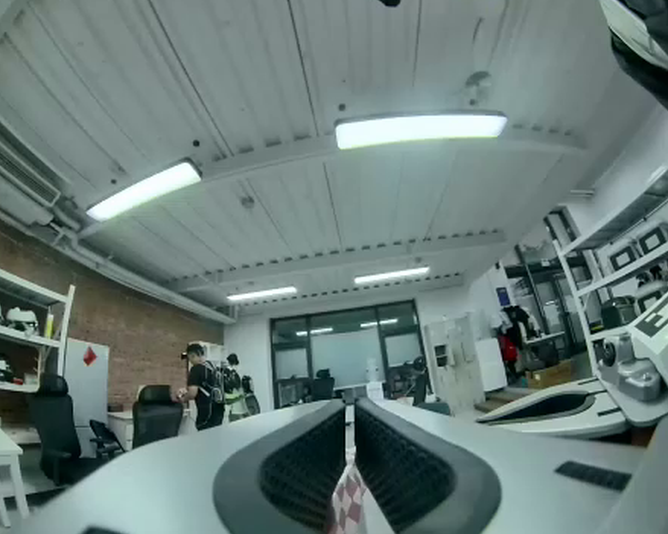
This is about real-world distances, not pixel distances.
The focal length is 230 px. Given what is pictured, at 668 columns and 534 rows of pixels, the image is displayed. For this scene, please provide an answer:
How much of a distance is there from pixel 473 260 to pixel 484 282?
3.892 ft

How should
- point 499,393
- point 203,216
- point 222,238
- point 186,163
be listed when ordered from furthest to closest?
point 499,393, point 222,238, point 203,216, point 186,163

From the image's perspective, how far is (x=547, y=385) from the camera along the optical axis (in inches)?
100.80

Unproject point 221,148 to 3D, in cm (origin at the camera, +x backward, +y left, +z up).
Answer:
(-176.8, 95.9, 101.5)

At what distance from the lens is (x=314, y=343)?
533.5 cm

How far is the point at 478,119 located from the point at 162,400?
3366 mm

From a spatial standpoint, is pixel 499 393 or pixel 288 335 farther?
pixel 288 335

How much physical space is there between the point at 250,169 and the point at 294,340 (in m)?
4.523

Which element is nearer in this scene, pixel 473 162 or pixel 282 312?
pixel 473 162

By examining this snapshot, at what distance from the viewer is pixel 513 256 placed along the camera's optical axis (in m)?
5.539

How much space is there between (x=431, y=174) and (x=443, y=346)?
11.728ft

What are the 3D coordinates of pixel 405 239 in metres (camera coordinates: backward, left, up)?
(-3.461, -1.106, 0.436)

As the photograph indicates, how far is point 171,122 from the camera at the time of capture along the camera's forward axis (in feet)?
4.756

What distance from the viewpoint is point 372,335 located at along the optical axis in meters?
5.217

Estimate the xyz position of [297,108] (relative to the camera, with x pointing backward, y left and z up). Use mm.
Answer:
(-1556, 285, 1190)

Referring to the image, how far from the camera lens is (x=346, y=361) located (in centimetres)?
504.7

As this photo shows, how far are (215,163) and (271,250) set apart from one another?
1.690 meters

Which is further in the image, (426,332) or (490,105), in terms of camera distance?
(426,332)

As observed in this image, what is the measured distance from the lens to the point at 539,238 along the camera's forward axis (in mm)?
5624

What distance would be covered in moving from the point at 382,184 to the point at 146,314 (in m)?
4.084

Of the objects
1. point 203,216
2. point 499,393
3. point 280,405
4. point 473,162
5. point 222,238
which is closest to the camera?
point 473,162

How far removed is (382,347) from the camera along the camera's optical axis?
16.568 ft

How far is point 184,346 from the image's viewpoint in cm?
390.7
